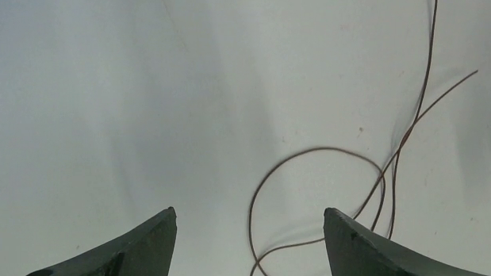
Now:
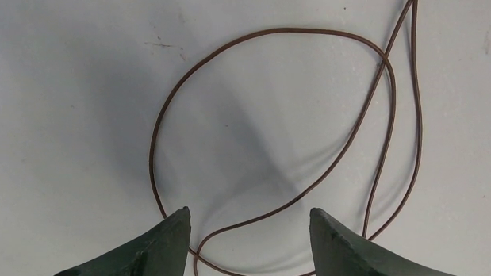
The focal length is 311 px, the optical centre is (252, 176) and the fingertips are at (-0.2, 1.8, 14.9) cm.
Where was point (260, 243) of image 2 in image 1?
[299, 264]
